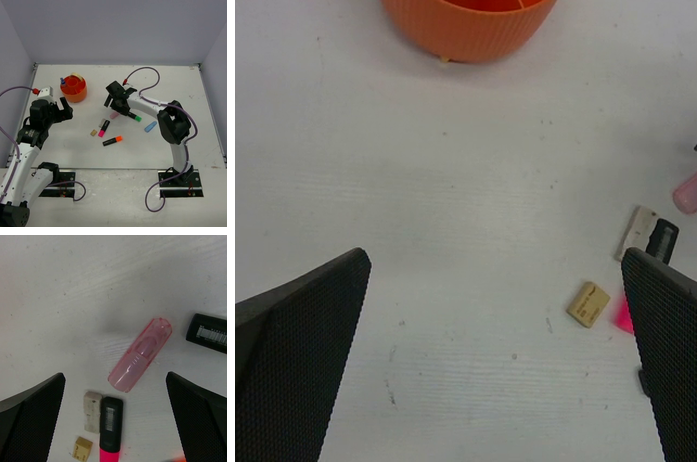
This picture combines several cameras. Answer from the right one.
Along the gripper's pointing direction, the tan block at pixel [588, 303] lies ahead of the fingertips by 91 millimeters.
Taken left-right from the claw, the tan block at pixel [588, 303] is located 70 millimeters to the right.
